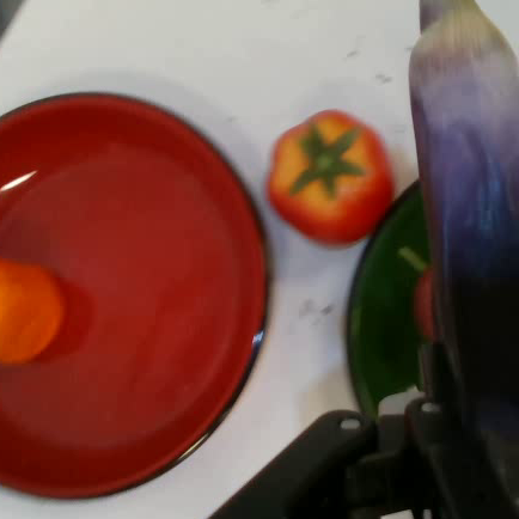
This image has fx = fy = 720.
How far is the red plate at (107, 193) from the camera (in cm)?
42.6
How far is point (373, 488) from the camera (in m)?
0.130
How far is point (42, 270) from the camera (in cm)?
46.5
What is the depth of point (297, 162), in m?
0.382
